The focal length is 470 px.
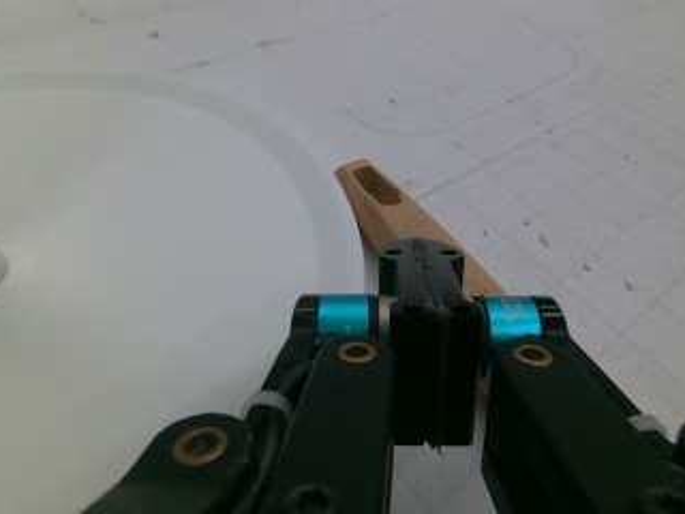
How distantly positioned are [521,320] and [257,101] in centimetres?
16.1

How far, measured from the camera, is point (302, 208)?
14.8cm

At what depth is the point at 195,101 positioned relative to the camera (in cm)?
18.3

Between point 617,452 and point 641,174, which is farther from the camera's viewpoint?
point 641,174

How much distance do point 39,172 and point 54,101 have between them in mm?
40

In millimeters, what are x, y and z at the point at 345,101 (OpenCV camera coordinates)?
(2, -69, 206)

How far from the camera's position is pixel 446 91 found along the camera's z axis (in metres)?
0.22

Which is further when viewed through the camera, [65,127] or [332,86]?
[332,86]

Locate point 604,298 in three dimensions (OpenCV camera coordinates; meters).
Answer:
(0.083, 0.013, 0.142)

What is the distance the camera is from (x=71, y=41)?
227 mm

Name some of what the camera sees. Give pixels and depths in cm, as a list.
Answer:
- handle [390,208]: 14.3 cm

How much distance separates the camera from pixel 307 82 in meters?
0.21

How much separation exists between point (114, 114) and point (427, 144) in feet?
0.39

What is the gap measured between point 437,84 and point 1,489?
0.691ft

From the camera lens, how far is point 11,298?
12.3 cm

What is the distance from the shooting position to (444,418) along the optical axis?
0.251 ft

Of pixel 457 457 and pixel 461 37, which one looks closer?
pixel 457 457

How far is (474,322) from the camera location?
7.4 centimetres
